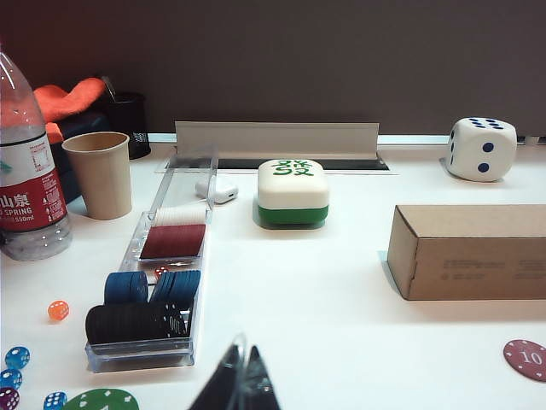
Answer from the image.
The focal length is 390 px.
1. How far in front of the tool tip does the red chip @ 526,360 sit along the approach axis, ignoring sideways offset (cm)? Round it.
14 cm
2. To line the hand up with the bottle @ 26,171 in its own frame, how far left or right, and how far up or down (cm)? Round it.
left by 23 cm, then down by 7 cm
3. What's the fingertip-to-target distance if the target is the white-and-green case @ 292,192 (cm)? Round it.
36 cm
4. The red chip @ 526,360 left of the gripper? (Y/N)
N
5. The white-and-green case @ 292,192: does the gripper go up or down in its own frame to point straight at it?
down
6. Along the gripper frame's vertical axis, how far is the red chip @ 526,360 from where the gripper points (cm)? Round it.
down by 17 cm
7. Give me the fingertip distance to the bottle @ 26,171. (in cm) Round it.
37 cm
